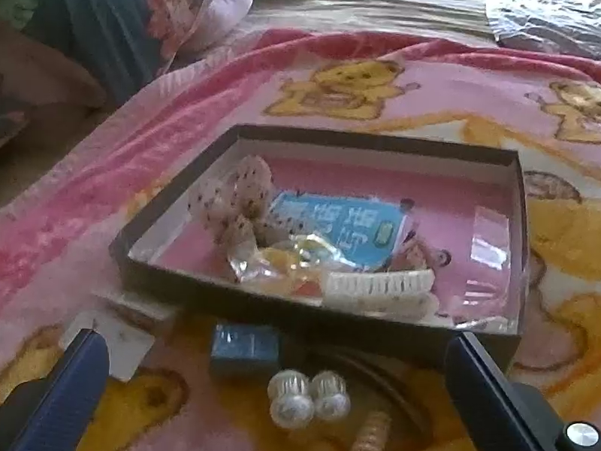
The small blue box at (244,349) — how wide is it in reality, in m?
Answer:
0.042
